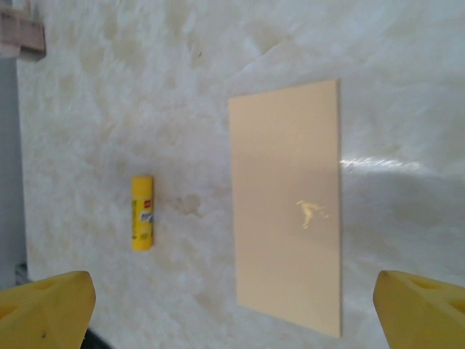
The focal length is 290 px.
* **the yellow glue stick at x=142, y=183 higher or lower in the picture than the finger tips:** Higher
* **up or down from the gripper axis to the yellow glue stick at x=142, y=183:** Down
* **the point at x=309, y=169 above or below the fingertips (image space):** Above
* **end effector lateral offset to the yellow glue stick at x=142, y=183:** Left: 11.3 cm
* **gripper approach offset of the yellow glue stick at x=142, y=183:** 25.3 cm
